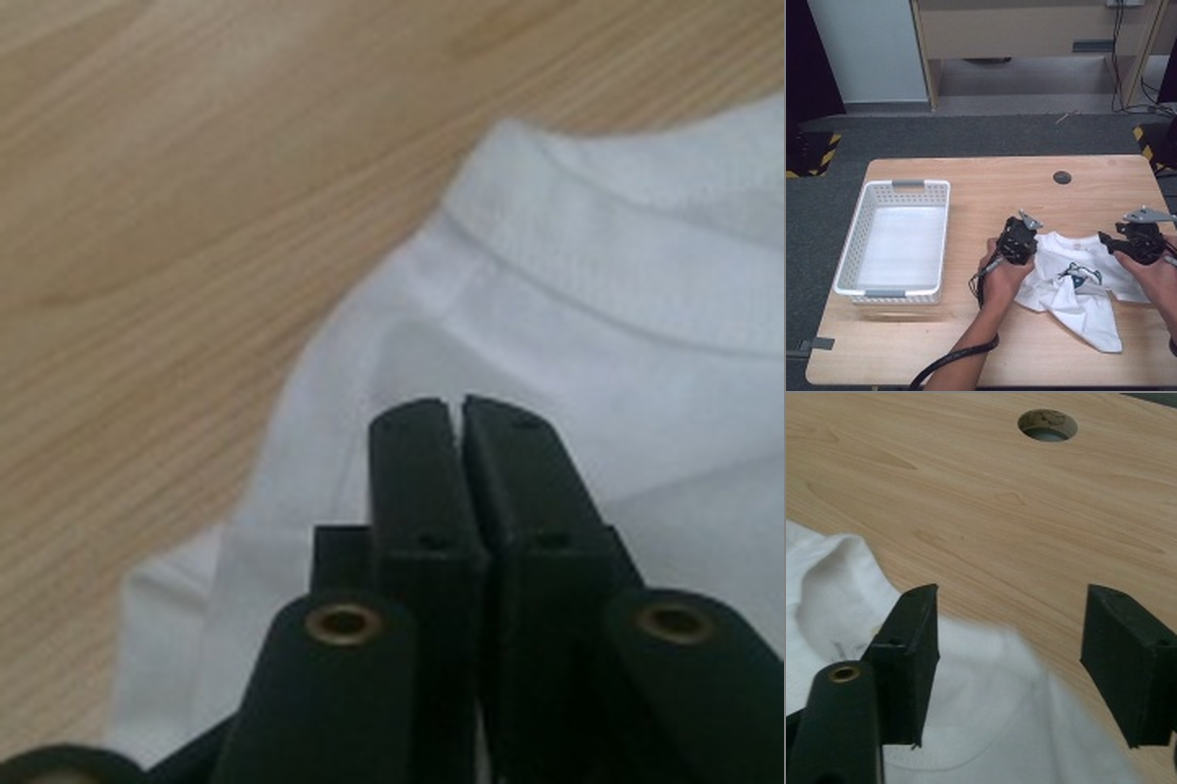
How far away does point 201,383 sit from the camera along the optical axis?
0.480ft

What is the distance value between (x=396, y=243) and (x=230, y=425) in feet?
0.142

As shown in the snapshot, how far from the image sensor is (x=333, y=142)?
6.69 inches

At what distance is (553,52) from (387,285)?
6.7cm

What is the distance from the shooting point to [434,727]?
0.248 ft

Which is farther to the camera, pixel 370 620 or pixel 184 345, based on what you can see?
pixel 184 345

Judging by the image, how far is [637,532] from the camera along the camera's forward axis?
0.381ft

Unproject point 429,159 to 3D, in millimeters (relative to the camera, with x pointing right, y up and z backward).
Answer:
(7, 42, -168)

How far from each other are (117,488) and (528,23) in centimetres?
12.1

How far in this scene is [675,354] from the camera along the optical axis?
5.29 inches

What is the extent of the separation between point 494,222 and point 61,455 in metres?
0.077

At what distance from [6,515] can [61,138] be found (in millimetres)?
75

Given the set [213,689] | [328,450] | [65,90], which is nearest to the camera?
[213,689]

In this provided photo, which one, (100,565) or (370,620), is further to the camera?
(100,565)

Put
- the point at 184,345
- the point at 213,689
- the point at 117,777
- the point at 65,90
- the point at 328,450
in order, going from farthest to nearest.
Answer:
the point at 65,90, the point at 184,345, the point at 328,450, the point at 213,689, the point at 117,777

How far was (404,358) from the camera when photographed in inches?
5.27

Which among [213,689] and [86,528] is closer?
[213,689]

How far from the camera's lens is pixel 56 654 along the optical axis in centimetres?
12.6

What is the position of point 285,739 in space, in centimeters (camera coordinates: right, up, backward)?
(-0.7, -2.3, -5.9)

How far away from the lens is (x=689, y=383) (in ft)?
0.430

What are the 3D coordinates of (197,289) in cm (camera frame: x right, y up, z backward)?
(-3.3, 1.7, -15.4)

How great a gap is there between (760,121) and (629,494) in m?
0.089

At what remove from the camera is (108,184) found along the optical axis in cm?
16.5
